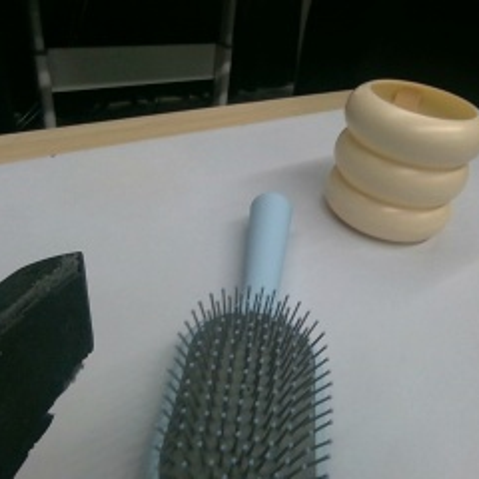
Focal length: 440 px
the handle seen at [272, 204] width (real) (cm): 2.5
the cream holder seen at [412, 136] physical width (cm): 9.4
